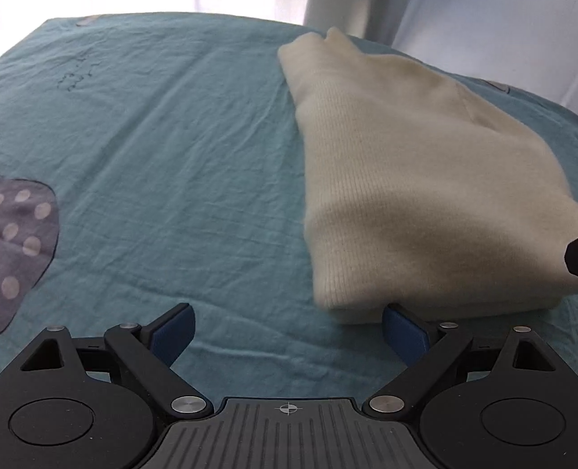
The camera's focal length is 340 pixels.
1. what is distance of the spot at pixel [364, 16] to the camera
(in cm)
40.3
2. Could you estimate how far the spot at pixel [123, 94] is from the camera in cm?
27.8
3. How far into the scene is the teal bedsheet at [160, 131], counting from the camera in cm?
25.1
